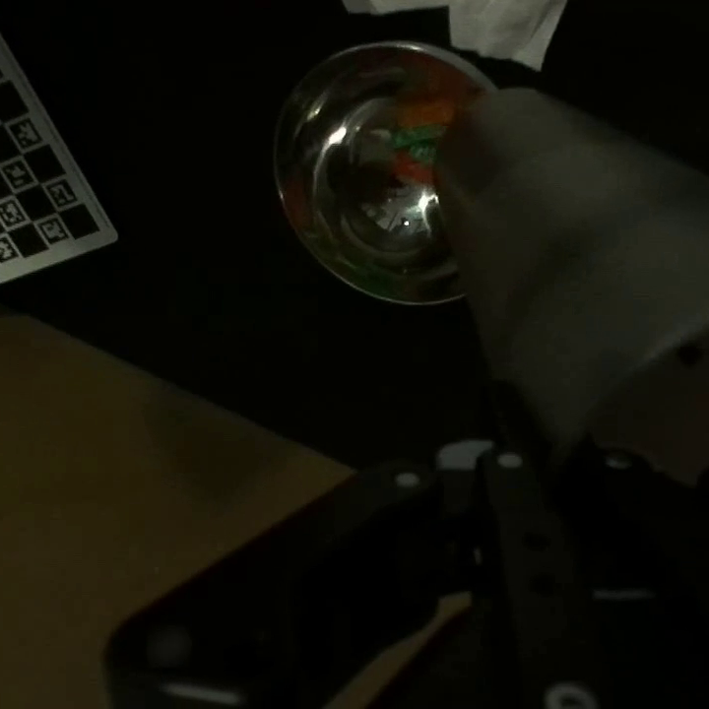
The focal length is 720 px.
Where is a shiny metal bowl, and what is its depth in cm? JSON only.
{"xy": [369, 109], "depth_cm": 32.8}
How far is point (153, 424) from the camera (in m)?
0.524
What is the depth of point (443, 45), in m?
0.343
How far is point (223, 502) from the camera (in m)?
0.493
